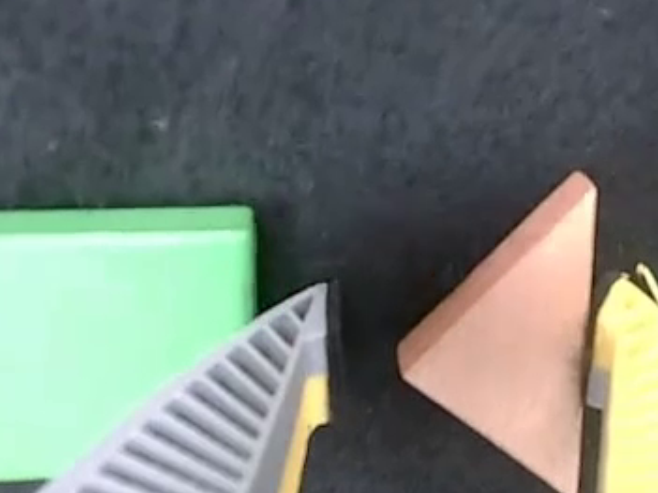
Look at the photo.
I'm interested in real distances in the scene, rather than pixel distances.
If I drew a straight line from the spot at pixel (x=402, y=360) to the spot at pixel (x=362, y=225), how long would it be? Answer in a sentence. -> Measured in 3D, the distance from the spot at pixel (x=402, y=360) to the spot at pixel (x=362, y=225) is 2.0 cm.
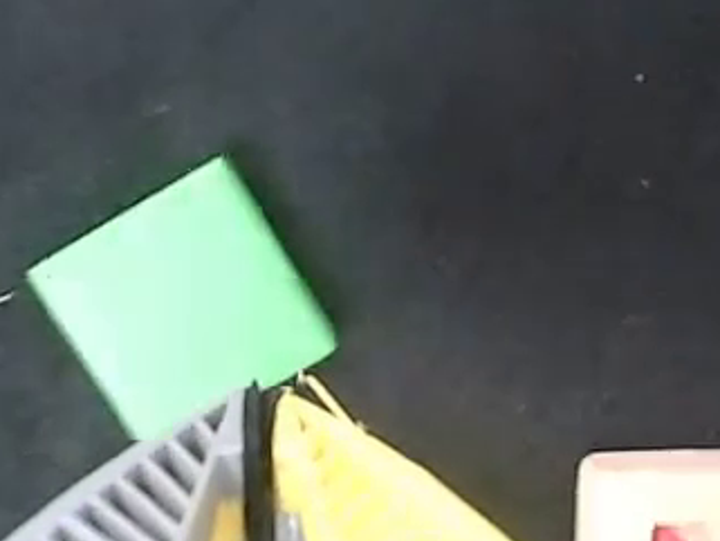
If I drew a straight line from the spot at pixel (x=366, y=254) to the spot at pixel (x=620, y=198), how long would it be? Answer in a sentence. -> Measured in 3D, the distance from the spot at pixel (x=366, y=254) to the spot at pixel (x=620, y=198) is 4.1 cm.
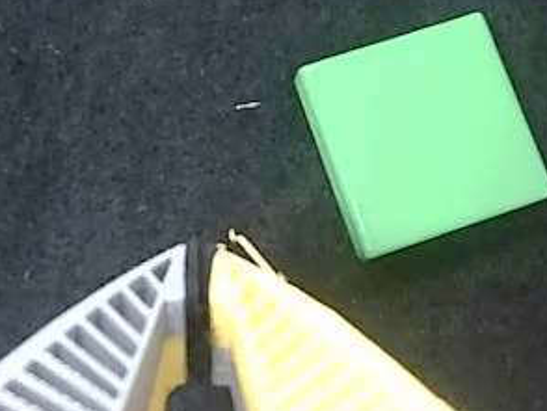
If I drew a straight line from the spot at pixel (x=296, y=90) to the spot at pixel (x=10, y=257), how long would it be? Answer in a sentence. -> Measured in 3D, the distance from the spot at pixel (x=296, y=90) to the spot at pixel (x=10, y=257) is 5.8 cm.
